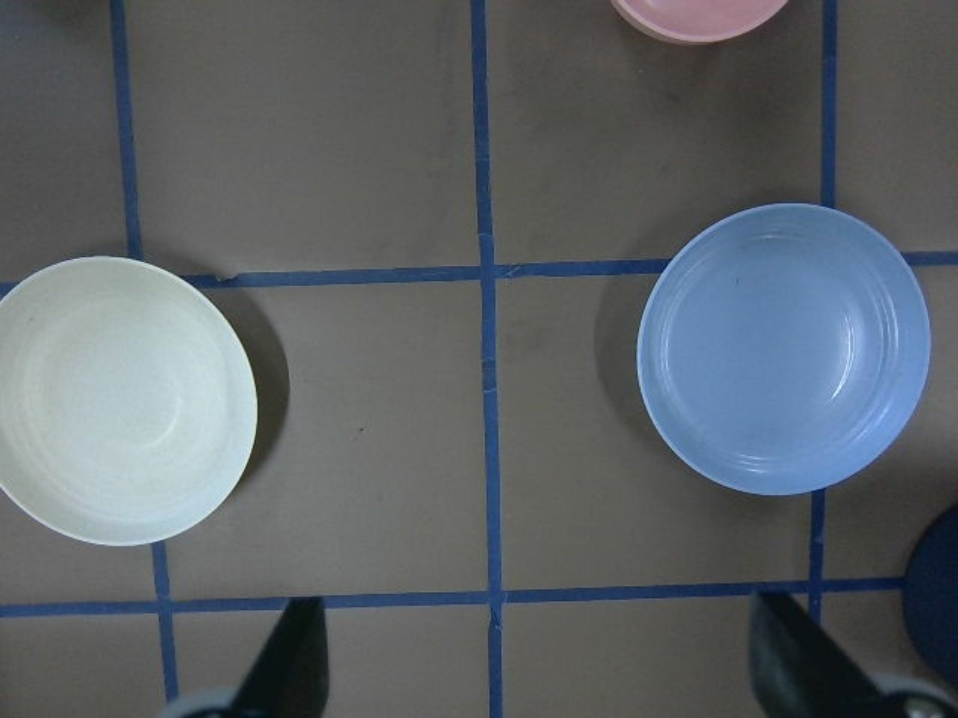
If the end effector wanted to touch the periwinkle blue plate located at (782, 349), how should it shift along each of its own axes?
right by 200mm, then up by 27mm, then forward by 340mm
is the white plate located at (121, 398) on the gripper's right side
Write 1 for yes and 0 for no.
0
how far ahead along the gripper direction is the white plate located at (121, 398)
approx. 337mm
